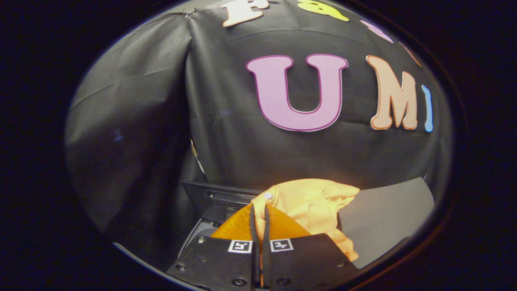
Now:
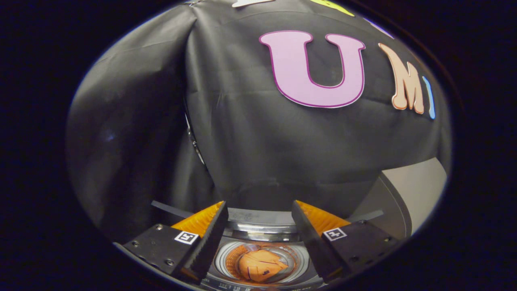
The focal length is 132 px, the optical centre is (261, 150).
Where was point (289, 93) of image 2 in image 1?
[272, 118]
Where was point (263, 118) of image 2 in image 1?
[255, 135]
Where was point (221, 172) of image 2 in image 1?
[227, 169]
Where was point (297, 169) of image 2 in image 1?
[279, 169]
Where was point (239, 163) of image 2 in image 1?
[240, 164]
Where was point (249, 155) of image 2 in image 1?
[247, 159]
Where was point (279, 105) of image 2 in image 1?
[265, 128]
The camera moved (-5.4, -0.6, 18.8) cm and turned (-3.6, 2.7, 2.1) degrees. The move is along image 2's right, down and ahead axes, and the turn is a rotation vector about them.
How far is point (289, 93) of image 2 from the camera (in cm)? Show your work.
In image 1: (272, 118)
Lens distortion: too large to triangulate
Estimated depth ≈ 27.3 cm
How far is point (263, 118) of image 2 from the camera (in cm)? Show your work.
In image 1: (255, 135)
Lens distortion: too large to triangulate
Estimated depth ≈ 31.9 cm
